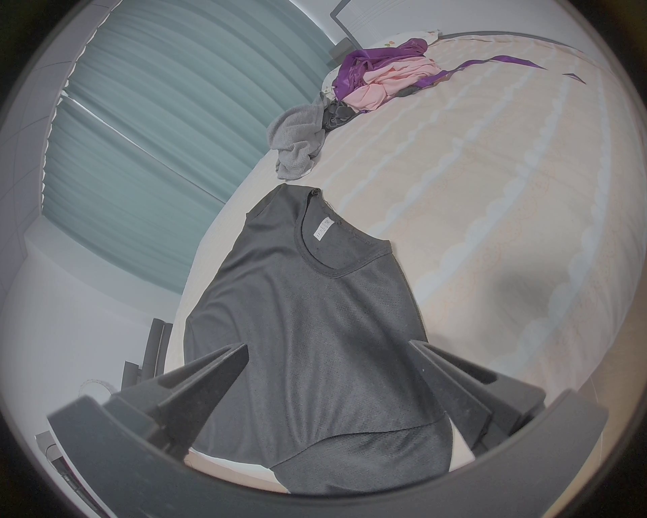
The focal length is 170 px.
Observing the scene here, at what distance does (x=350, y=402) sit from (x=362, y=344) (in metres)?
0.046

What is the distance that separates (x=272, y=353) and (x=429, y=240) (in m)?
0.200

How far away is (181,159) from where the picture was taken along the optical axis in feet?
3.665

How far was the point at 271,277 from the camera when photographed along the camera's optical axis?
10.06 inches

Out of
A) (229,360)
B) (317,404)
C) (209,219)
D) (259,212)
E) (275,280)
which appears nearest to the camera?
(229,360)

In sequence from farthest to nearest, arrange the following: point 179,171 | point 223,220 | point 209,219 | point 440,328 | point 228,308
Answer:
point 209,219 > point 179,171 > point 223,220 > point 228,308 > point 440,328

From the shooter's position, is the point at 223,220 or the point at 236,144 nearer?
the point at 223,220

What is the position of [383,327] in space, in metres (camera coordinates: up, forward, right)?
(-0.052, 0.124, 0.046)

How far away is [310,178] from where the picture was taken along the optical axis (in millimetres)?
335

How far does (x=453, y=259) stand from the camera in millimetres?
112

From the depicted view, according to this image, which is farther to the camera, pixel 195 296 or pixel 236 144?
pixel 236 144

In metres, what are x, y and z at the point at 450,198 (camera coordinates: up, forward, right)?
(0.054, 0.131, 0.115)

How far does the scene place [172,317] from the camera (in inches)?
73.22

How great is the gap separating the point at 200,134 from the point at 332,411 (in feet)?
5.898

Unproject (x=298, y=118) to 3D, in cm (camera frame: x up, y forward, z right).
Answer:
(35.5, 36.7, -6.3)

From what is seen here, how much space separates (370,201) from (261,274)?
202mm

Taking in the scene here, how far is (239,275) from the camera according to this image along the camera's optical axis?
343 mm

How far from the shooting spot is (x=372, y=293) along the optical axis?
144 mm

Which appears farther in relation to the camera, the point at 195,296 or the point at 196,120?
the point at 196,120

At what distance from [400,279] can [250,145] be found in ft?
5.381

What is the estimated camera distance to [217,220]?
3.562 feet

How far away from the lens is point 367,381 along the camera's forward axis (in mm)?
109

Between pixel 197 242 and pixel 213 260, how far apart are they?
1473mm
